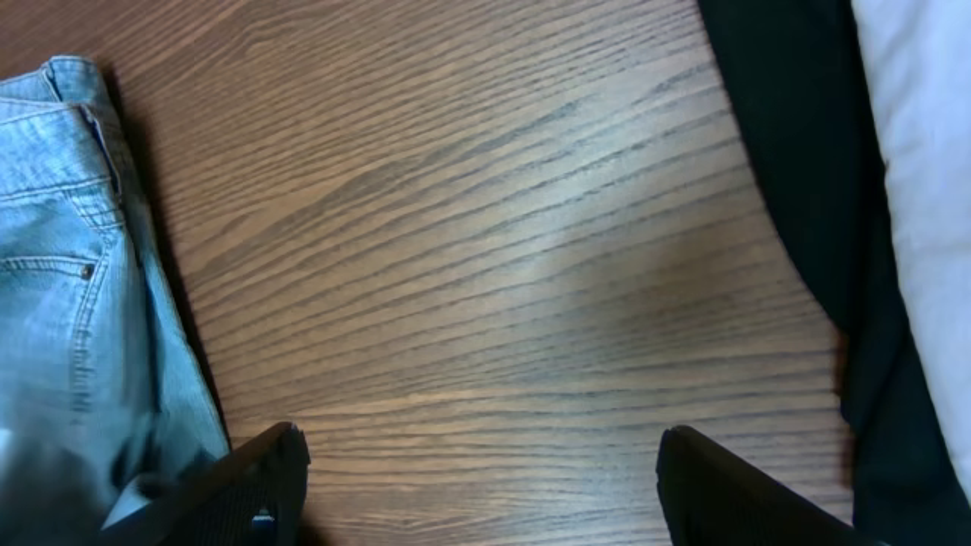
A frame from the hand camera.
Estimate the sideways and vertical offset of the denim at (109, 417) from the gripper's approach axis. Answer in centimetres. Left 22.9cm; down 13.5cm
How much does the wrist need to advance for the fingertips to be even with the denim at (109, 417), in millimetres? 161mm
